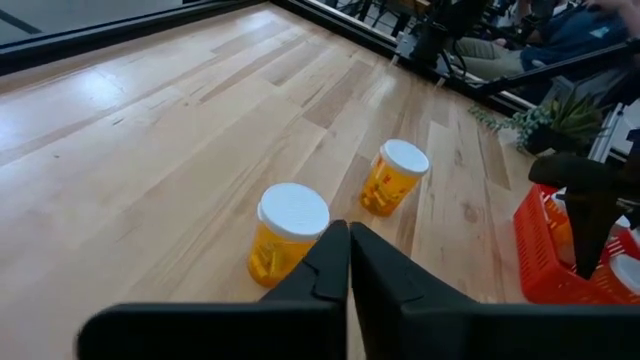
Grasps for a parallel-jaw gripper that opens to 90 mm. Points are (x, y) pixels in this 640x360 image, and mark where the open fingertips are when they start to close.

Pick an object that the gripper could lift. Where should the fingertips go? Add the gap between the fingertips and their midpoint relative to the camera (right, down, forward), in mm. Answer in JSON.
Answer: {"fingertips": [[362, 160], [422, 197]], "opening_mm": 68, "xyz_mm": [67, -4, 315]}

